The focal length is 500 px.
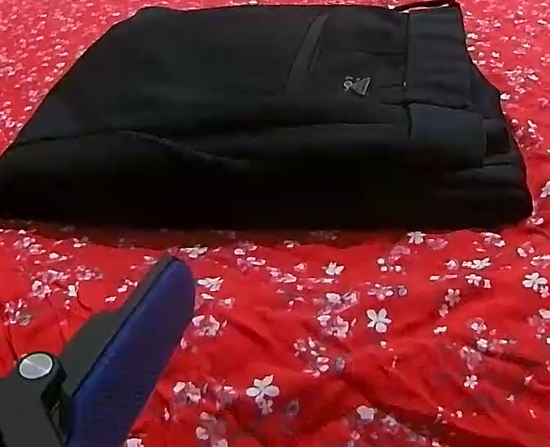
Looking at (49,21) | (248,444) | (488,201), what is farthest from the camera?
(49,21)

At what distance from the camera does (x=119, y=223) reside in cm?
25.2

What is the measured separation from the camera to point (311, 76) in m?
0.291

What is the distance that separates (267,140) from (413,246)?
8.5 cm

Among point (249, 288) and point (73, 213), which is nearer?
point (249, 288)

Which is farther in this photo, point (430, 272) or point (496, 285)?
point (430, 272)

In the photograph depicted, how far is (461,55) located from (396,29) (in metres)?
0.051

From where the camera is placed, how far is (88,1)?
0.652 m

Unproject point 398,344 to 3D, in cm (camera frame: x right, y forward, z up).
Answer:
(3.9, 16.1, -4.1)

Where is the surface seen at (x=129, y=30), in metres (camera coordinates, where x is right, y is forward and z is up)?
(-0.122, 0.369, 0.145)

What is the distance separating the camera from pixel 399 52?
302 mm

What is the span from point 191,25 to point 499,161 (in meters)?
0.247

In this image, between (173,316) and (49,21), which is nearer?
(173,316)

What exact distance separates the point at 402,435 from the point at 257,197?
13.1 centimetres

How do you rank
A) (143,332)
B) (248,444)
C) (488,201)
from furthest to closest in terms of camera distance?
(488,201)
(248,444)
(143,332)

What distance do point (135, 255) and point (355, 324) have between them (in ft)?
0.366

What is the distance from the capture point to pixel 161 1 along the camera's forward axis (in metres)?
0.627

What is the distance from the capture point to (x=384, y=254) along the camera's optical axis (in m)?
0.223

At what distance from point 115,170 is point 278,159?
0.269 feet

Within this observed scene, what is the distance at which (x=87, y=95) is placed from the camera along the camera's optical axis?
0.312 m

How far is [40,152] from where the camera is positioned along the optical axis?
257 millimetres

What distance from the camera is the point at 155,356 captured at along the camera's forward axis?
100 mm

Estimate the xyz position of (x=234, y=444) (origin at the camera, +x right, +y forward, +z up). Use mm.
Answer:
(-16, 146, -69)
